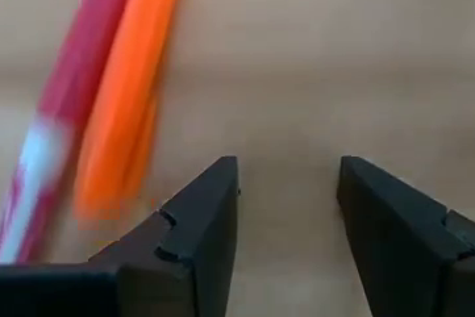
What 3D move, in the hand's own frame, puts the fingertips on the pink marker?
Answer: left 5.9 cm, up 1.0 cm, back 0.1 cm
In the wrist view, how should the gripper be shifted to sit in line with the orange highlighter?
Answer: left 4.3 cm, up 0.8 cm
